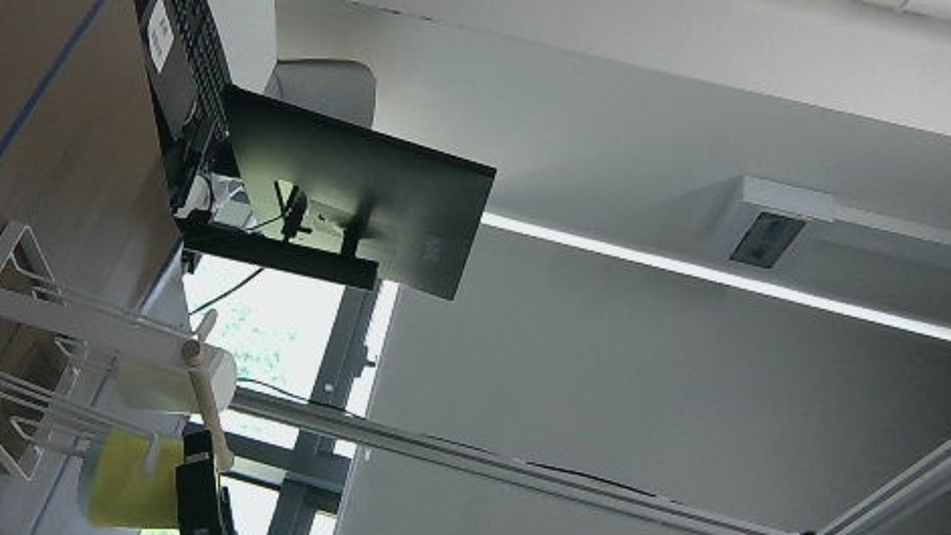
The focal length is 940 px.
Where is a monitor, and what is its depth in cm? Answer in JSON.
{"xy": [360, 204], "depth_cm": 118.1}
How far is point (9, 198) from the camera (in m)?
0.682
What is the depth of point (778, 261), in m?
2.643
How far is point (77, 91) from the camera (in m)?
0.753
